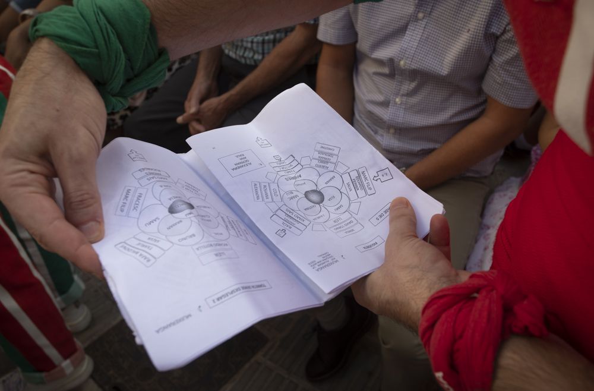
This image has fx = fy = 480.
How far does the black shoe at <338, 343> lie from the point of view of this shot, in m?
The camera is 1.043 m from the black shoe at <338, 343>.
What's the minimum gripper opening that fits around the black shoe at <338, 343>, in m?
0.092 m, roughly.
